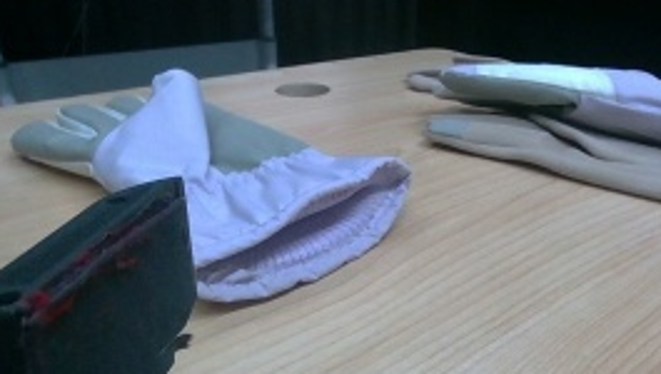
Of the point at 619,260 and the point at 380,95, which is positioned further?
the point at 380,95

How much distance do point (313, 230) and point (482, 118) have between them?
7.34 inches

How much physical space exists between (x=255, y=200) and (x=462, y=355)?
106 millimetres

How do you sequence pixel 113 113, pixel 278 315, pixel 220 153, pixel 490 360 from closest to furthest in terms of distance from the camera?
pixel 490 360 → pixel 278 315 → pixel 220 153 → pixel 113 113

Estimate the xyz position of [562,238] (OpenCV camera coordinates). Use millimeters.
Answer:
(115, 25, 256)

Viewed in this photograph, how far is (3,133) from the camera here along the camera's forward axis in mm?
404

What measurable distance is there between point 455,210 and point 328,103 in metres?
0.21

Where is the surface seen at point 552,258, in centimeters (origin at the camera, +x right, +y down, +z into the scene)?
(10.3, 3.3, 24.1)

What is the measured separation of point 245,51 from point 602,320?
1.20 metres

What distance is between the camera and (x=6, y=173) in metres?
0.34

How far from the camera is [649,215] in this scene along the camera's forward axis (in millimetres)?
274

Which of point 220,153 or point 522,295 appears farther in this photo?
point 220,153

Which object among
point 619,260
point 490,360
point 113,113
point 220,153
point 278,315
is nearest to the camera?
point 490,360

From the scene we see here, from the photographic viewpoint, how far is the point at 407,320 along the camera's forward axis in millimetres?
206

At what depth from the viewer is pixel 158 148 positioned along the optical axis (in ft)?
0.91

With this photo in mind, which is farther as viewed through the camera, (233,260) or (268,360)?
(233,260)

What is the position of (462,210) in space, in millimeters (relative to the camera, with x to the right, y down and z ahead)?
(71, 13, 286)

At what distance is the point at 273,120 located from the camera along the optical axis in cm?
42.3

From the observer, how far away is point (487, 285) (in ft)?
0.73

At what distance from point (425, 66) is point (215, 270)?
446 millimetres

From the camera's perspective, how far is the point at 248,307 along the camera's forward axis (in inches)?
8.54

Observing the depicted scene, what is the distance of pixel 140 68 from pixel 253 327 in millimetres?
1083

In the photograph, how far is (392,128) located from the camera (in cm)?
40.6
